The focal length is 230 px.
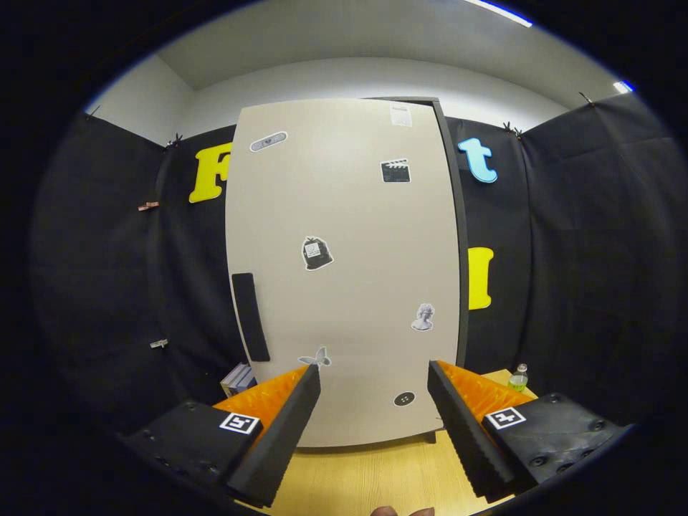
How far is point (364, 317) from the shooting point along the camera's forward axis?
1.116 feet

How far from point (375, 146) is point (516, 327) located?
117.4 centimetres

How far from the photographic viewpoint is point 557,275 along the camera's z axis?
2.429 feet

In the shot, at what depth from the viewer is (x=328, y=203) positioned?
0.332 metres

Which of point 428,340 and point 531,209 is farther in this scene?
point 531,209

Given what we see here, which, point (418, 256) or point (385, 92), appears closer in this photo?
point (418, 256)

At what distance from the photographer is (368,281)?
340mm

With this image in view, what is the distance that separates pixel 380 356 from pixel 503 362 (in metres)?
1.063

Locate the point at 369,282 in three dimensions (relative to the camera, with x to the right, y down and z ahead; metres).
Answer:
(0.037, 0.041, 0.340)

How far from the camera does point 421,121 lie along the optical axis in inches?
13.62

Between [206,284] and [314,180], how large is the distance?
0.790m

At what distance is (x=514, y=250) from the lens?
0.904 meters

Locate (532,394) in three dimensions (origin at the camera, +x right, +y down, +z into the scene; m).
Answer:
(0.669, 0.572, 0.496)

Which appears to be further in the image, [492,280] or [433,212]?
[492,280]

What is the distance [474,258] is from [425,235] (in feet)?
2.394

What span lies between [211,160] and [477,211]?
1231 millimetres

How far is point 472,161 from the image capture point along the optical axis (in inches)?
35.39

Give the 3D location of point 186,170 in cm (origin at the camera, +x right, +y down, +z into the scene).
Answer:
(-76.6, -47.8, 86.5)

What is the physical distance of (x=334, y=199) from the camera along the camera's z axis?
33.3 cm

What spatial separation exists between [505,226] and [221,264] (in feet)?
4.150

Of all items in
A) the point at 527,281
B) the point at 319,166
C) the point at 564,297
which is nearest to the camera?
the point at 319,166

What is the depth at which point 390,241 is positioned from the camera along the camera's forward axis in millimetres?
342

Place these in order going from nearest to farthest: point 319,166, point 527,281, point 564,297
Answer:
point 319,166 < point 564,297 < point 527,281
